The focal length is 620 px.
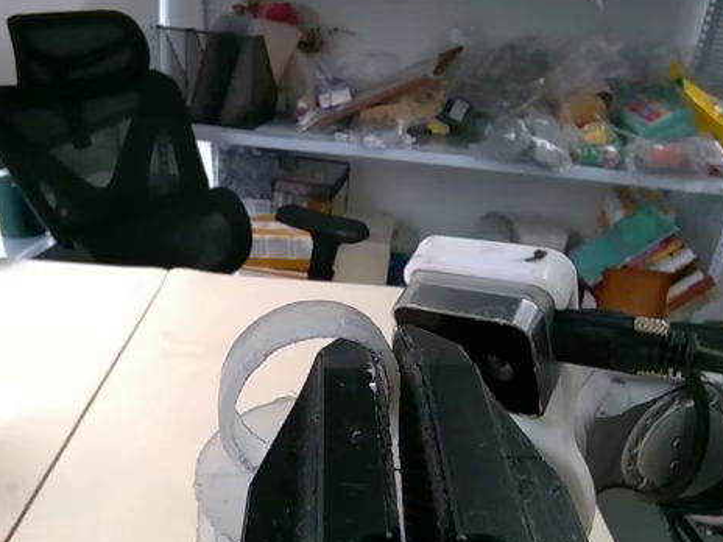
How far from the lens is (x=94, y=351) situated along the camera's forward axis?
0.54 m

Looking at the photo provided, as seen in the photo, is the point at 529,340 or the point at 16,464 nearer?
the point at 529,340

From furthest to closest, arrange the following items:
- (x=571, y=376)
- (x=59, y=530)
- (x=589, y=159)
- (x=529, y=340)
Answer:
(x=589, y=159), (x=59, y=530), (x=571, y=376), (x=529, y=340)

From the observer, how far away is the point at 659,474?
26.1 centimetres

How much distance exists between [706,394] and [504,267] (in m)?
0.14

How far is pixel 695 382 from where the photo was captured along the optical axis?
254 millimetres

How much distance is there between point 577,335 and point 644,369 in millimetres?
18

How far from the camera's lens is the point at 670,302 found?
1.55m

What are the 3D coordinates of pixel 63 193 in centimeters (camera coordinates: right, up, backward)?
(-57.7, 15.0, -115.8)

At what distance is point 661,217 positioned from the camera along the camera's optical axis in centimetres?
157.2

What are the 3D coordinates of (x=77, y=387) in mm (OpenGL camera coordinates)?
(-234, -96, -486)

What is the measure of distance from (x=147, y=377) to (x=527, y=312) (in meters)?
0.42

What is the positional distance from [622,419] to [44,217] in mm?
1082

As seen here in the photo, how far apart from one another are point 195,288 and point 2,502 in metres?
0.33

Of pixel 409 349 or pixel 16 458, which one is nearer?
pixel 409 349

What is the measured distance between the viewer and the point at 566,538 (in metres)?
0.06

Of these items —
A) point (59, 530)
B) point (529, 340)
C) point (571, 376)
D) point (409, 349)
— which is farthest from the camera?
point (59, 530)

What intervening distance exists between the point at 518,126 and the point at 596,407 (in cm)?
139.3

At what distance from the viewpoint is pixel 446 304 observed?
163 millimetres

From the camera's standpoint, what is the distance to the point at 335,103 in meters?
1.73

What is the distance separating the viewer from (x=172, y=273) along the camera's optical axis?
2.290ft

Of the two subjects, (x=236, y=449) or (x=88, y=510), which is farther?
(x=88, y=510)

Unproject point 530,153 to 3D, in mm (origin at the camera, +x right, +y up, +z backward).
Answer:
(415, 288, -1554)
